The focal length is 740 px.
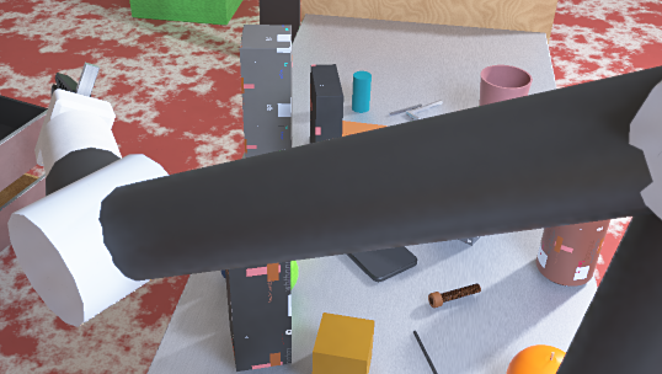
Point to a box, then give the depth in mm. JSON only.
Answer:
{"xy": [266, 87], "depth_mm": 1040}

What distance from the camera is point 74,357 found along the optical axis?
1.640m

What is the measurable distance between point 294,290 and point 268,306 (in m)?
0.155

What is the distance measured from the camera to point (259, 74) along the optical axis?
3.370 feet

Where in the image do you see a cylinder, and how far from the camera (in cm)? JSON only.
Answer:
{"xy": [361, 91], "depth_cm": 124.8}

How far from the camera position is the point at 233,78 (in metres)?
2.707

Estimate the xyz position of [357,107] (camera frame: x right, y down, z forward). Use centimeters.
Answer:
(4.5, -13.7, 126.7)

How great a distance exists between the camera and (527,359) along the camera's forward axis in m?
0.757

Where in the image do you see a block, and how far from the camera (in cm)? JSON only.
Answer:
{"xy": [342, 353], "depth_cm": 76.7}

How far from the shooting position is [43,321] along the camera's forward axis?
5.651 feet

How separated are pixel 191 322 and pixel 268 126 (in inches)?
13.07

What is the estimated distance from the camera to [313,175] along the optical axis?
35.7 centimetres

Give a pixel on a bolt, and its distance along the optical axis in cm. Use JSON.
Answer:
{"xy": [449, 295], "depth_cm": 90.3}

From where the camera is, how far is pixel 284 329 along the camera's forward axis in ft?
2.598

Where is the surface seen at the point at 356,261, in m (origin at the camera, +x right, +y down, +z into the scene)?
(0.032, 0.096, 0.958)

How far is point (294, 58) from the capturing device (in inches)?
56.43
